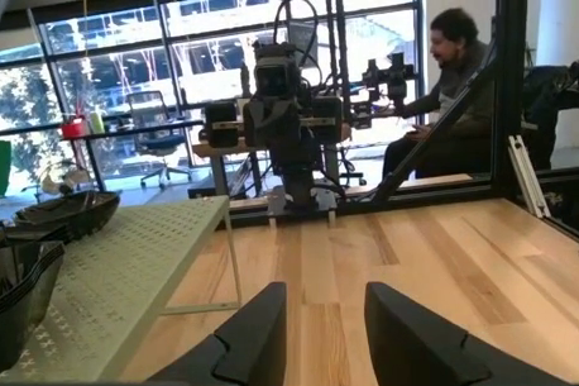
- Robot, how far forward along the approach axis is the glossy black dish near column 84, row 209 from your fingertips? Tell me briefly.
- About 9.9 inches.
- Tell me the sideways distance I'd have to cover to line up with the glossy black dish near column 84, row 209. Tell me briefly.
- It's 7.7 inches left.
